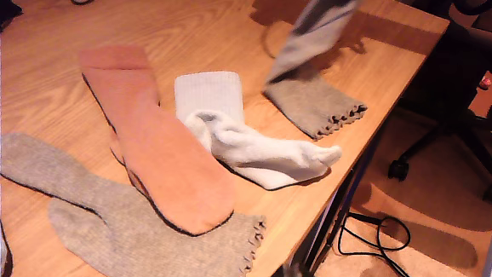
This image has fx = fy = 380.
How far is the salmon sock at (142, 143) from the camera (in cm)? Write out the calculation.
Actual size ≈ 5.5 cm
Edges: (123, 157), (177, 119)
Size in pixels = √((177 - 123)² + (157 - 119)²) = 66 px
Depth = focal length × actual size / size in pixels = 380 × 5.5 / 66 = 31.7 cm
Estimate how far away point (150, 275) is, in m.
0.271
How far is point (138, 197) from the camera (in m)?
0.310
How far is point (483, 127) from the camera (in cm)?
162.4
